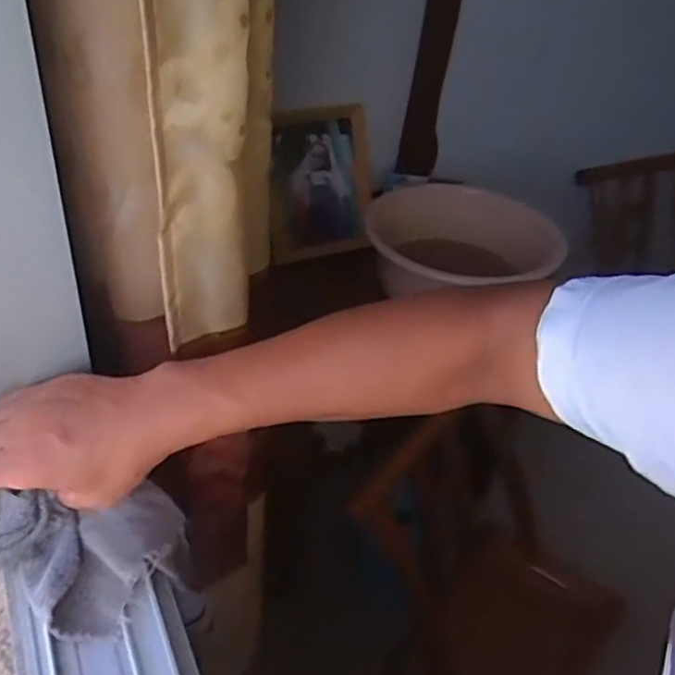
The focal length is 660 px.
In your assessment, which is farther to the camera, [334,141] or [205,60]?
[334,141]

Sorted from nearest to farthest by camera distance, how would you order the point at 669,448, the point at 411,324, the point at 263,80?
1. the point at 669,448
2. the point at 411,324
3. the point at 263,80

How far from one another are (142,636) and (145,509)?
84mm

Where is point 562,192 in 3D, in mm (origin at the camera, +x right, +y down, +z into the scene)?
(620, -401, 1893)

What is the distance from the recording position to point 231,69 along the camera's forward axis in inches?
17.51

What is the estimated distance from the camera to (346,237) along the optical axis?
1.41 metres

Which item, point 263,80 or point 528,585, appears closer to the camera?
point 263,80

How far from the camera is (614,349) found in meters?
0.33

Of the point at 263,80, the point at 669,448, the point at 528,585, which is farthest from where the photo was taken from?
the point at 528,585

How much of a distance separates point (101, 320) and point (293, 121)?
2.641 ft

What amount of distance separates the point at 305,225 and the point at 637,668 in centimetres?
98.6

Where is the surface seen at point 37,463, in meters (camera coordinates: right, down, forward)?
(-0.188, 0.079, 0.396)

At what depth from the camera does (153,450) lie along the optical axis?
411mm

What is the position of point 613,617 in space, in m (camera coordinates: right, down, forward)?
(0.491, 0.501, 1.227)

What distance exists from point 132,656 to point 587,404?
0.30m

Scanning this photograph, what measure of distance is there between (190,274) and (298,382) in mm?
170

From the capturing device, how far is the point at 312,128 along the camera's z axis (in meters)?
1.28

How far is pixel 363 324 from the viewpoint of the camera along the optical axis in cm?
40.9

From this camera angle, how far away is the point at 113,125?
1.560 ft

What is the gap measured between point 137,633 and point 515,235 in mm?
1101

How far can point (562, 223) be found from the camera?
2.01m

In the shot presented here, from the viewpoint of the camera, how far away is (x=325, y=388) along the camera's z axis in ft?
1.35
